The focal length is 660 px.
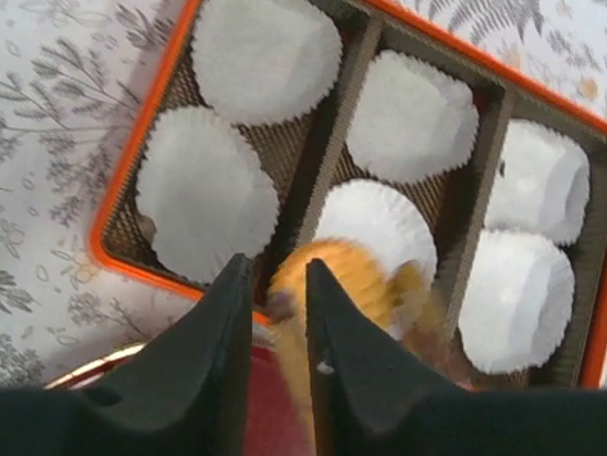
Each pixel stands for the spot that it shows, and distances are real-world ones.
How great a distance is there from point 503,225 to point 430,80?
11.7 centimetres

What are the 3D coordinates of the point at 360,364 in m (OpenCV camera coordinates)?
(0.007, 0.018, 0.088)

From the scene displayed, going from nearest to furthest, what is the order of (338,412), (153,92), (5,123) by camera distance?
1. (338,412)
2. (153,92)
3. (5,123)

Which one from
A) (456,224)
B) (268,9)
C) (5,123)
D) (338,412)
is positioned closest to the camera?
(338,412)

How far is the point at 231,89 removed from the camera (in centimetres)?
38.0

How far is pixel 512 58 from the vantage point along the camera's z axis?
1.606ft

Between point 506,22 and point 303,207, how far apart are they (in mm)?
241

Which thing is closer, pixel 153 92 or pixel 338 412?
pixel 338 412

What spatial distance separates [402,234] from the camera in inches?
16.55

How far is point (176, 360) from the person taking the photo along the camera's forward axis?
89 millimetres

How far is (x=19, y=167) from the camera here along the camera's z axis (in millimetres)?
355

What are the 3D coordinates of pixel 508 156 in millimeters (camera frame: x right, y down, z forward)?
(146, -51, 470)

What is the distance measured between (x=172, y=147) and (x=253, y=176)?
48 millimetres

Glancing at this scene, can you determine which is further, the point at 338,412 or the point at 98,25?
the point at 98,25

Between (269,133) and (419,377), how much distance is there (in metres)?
0.321

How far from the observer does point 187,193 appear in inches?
14.35

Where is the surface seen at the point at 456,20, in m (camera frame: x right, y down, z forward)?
(0.111, -0.151, 0.473)

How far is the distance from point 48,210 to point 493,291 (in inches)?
11.48

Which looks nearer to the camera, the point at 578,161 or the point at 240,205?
the point at 240,205

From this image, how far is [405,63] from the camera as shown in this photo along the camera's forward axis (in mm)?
421

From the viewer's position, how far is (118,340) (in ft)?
1.209

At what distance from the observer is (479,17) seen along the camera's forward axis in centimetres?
48.1

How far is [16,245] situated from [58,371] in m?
0.071
